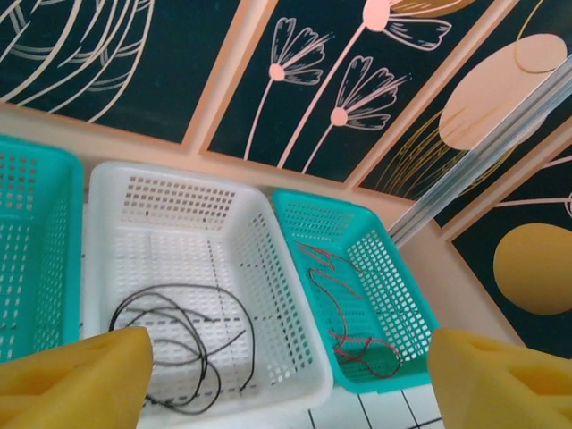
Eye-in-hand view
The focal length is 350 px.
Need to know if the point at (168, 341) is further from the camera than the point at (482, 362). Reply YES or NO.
YES
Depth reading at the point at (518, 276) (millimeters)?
715 mm
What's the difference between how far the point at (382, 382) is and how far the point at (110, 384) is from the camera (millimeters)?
378 mm
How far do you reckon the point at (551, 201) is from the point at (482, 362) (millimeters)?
782 mm
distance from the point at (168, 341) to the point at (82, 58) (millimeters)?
367 mm
